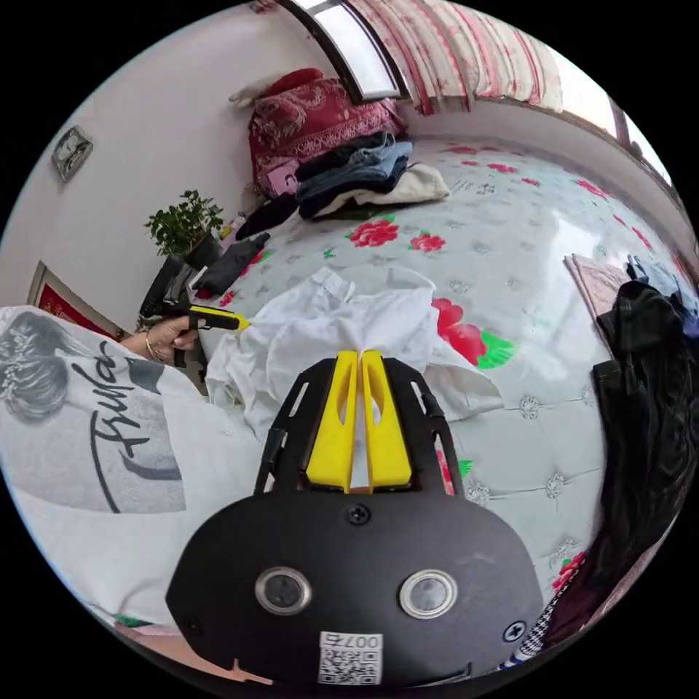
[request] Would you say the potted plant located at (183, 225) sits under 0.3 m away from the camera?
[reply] no
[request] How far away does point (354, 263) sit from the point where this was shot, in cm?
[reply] 46.9 cm
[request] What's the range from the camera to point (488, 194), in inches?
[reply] 17.4 in
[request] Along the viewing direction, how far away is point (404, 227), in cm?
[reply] 47.5 cm
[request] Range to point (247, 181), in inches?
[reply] 41.3 in
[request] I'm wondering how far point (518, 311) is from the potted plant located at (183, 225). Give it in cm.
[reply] 129.9 cm
